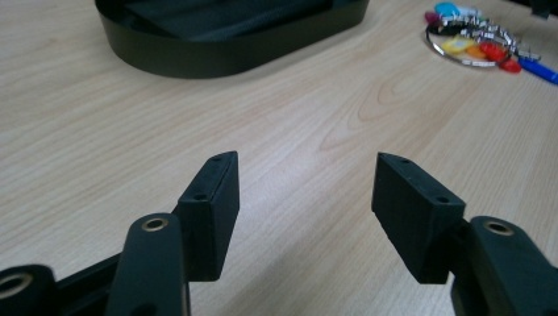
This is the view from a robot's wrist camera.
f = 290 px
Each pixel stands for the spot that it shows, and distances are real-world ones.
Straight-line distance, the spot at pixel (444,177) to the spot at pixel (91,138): 0.215 meters.
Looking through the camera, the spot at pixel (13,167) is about 0.147 meters away.
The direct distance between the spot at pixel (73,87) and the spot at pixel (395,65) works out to 0.264 meters.
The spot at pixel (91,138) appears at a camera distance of 0.166 meters.
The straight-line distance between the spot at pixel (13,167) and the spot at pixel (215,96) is 0.119 meters.
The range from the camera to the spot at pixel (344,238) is 0.142 meters.
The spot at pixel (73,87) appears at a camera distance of 0.195 meters.
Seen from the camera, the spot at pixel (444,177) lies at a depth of 0.179 meters.
